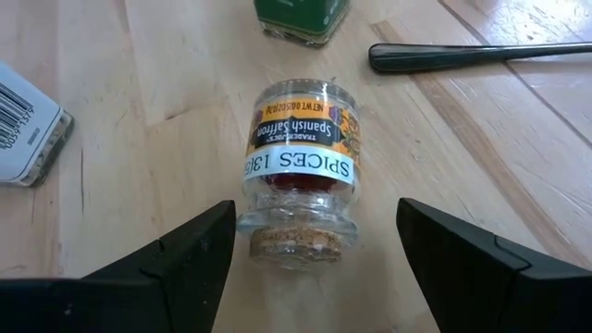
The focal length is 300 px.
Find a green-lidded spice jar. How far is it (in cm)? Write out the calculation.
Location: (302, 21)
Edge pixels: (261, 23), (339, 23)
Size in pixels = 339 - 261 = 78 px
Physical size ≈ 4.2 cm
Distance from the camera = focal length × physical size / size in pixels = 300 × 4.2 / 78 = 16.2 cm
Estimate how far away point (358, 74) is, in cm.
15.5
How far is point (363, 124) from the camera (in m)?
0.141
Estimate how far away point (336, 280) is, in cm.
11.2
